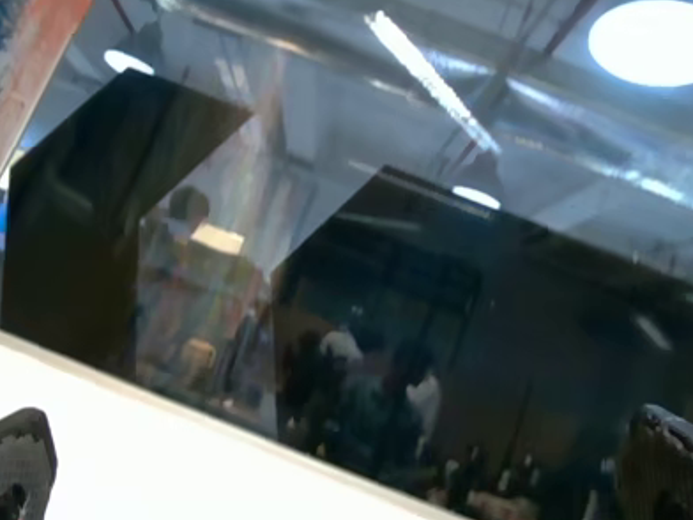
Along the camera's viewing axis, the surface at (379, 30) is 0.862 m out.
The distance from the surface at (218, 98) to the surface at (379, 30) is 0.264 m.
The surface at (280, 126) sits 0.852 m from the camera.
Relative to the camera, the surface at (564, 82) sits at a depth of 0.866 m.
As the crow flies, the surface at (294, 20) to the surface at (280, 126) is 0.168 m.
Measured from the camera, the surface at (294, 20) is 0.862 m away.
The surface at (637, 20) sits 0.764 m from the camera.
